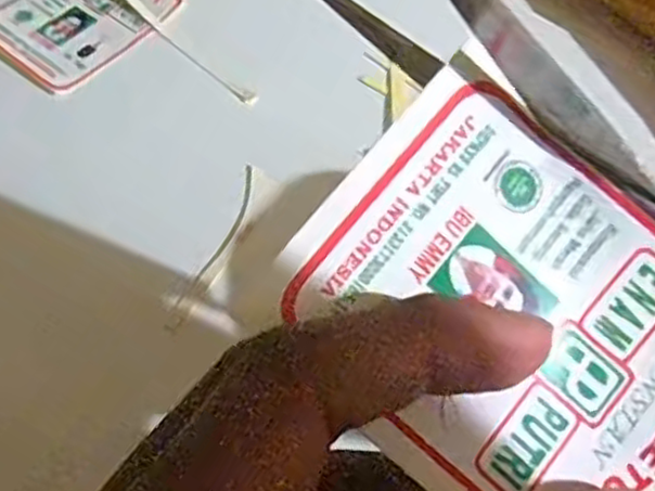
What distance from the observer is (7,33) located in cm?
28.4

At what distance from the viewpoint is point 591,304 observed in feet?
0.42

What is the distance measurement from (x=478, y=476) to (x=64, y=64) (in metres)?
0.23

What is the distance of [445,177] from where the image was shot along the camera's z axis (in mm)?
124

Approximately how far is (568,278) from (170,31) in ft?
0.69

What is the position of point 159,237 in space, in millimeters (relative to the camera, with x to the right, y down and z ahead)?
(-71, -3, 317)

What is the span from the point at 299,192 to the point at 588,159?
0.13 m

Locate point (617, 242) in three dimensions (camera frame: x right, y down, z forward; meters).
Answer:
(0.050, -0.001, 0.128)

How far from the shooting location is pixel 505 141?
12.7 cm

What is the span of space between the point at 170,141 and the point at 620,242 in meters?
0.24

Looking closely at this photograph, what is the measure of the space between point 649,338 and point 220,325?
5.04 inches

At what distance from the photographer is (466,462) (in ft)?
0.39

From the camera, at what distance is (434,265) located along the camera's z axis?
12.1cm

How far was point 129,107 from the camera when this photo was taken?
0.32 metres

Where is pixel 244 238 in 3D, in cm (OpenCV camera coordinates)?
(-2.6, -0.2, 23.8)

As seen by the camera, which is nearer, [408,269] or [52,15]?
[408,269]

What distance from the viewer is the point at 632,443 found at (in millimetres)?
125

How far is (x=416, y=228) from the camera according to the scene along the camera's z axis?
12.1 cm

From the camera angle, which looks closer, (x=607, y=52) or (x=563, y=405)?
(x=563, y=405)

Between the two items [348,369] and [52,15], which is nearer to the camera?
[348,369]
